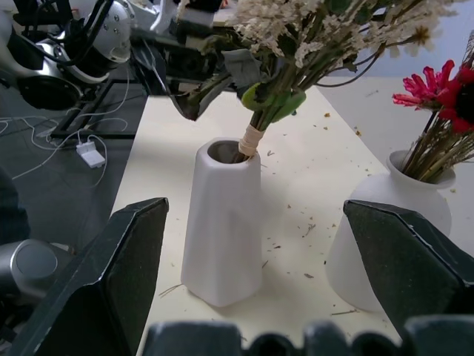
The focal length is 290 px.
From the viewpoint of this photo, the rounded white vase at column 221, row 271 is 9 in away.
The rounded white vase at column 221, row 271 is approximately 2 in in width.
